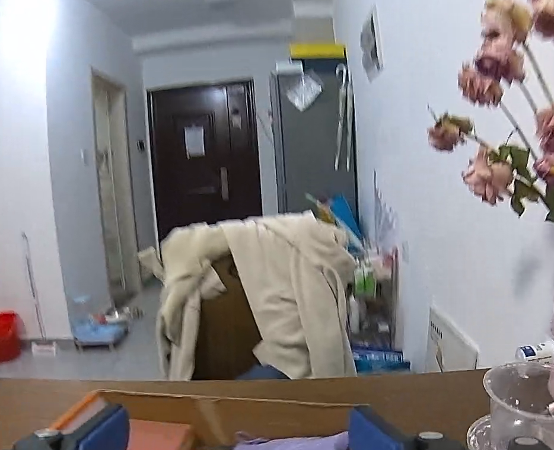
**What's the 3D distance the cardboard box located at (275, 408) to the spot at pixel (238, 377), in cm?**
64.3 centimetres

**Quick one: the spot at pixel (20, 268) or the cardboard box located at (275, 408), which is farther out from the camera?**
the spot at pixel (20, 268)

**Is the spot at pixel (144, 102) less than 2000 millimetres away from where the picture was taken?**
no

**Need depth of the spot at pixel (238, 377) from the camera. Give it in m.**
1.064 metres

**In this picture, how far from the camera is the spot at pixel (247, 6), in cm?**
381.1 centimetres

